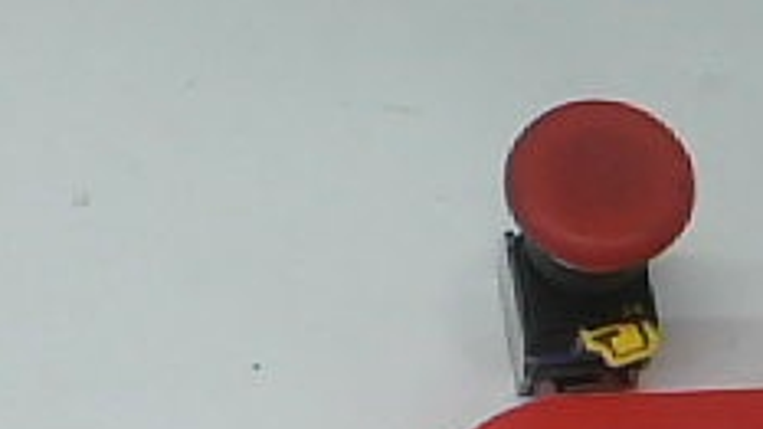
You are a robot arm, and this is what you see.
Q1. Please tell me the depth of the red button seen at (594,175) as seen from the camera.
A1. roughly 32.2 centimeters

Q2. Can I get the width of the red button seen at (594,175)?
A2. roughly 3.7 centimeters

